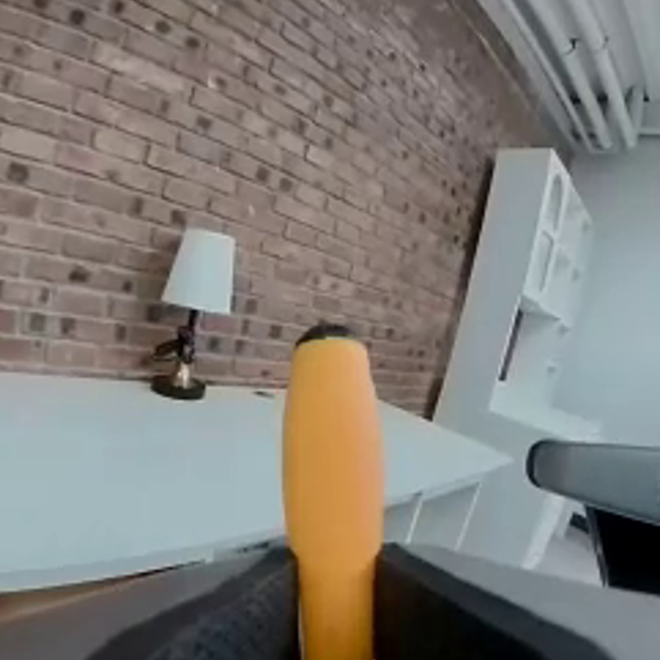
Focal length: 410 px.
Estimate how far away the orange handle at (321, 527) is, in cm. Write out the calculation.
True size ≈ 2.4 cm
Edge pixels: (286, 527), (382, 527)
Apparent size = 382 - 286 = 96 px
Distance from the camera = focal length * true size / apparent size = 410 * 2.4 / 96 = 10.2 cm
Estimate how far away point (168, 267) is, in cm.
96.4
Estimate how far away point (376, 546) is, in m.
0.10
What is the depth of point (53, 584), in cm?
34.4
